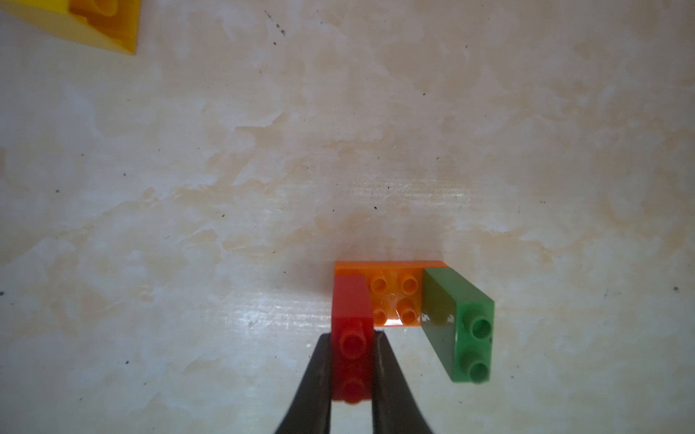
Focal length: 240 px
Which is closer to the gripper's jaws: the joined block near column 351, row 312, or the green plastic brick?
the joined block

